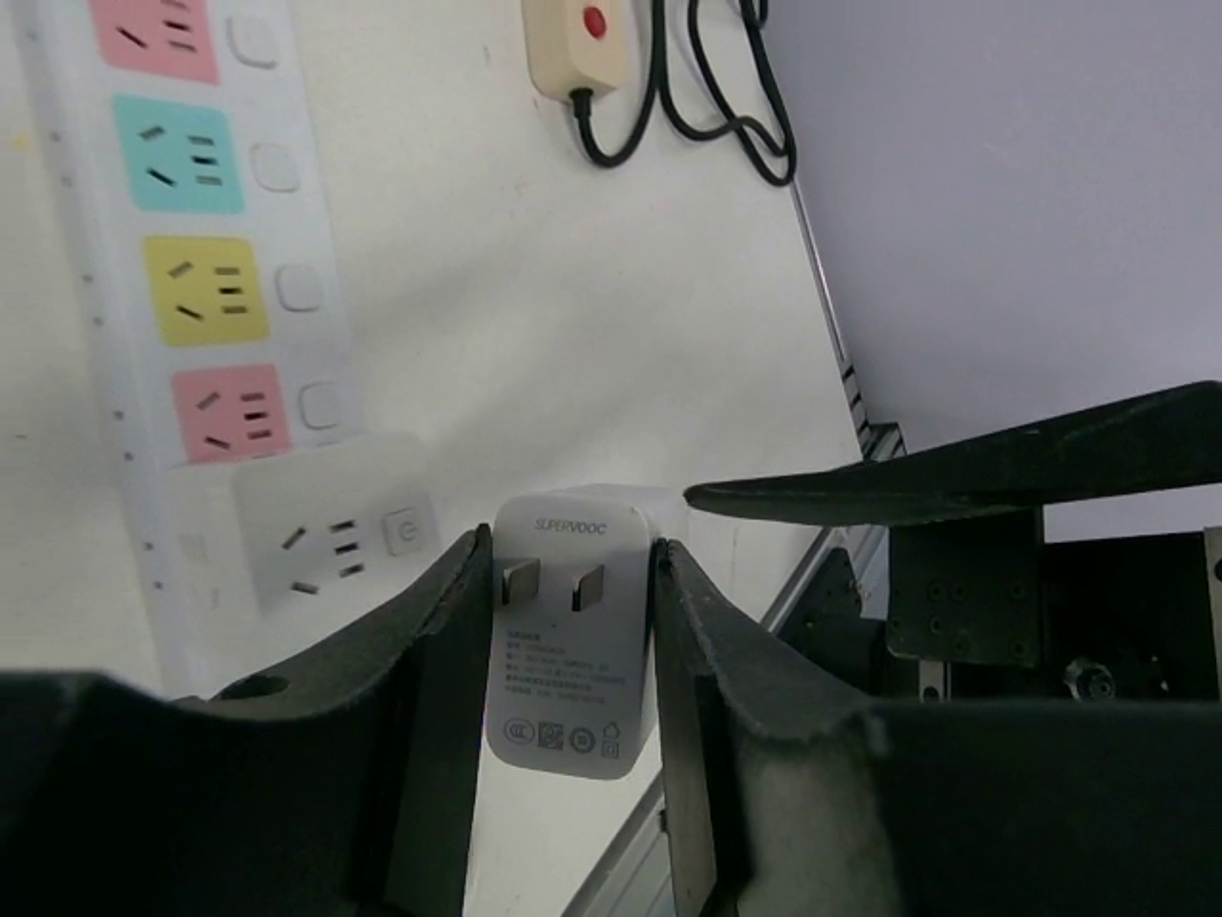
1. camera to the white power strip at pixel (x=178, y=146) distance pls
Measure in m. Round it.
0.23 m.
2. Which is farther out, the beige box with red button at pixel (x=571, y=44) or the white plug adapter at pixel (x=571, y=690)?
The beige box with red button.
